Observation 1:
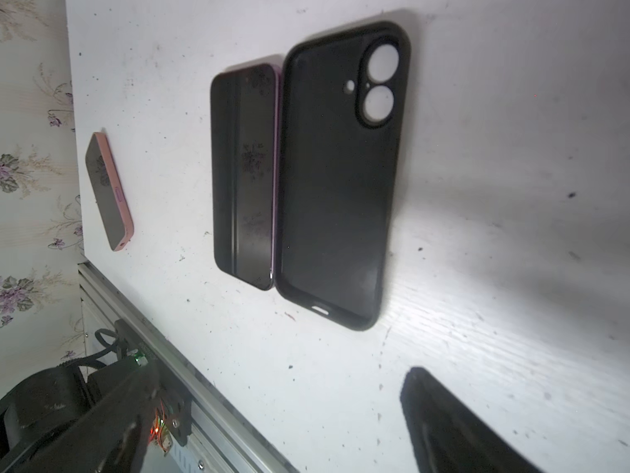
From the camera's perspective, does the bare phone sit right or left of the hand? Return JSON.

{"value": "left"}

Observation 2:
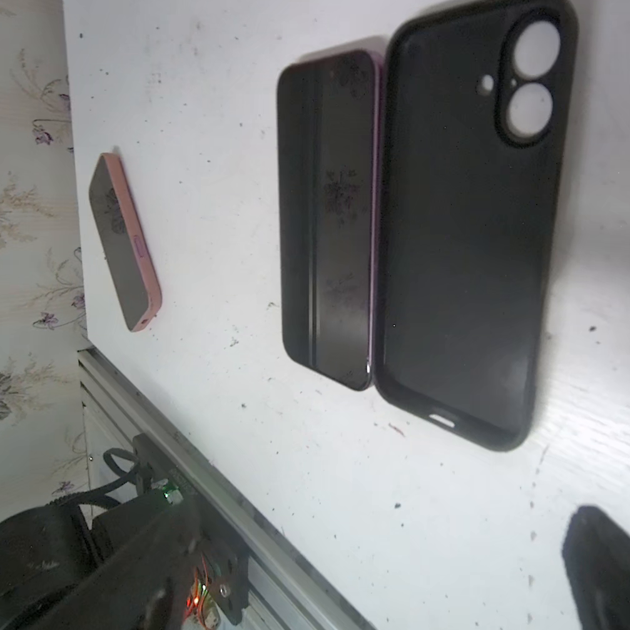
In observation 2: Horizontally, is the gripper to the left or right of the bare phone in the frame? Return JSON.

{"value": "right"}

